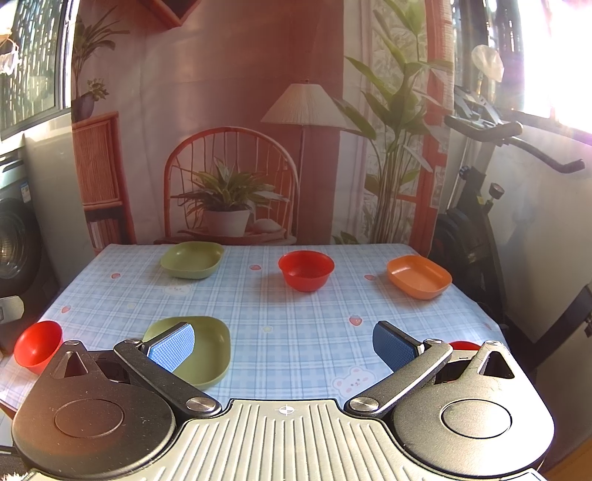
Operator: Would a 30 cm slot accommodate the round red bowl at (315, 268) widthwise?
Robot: Yes
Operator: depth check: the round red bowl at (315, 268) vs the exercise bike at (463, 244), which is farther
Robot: The exercise bike
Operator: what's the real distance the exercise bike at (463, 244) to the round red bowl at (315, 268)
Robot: 654 mm
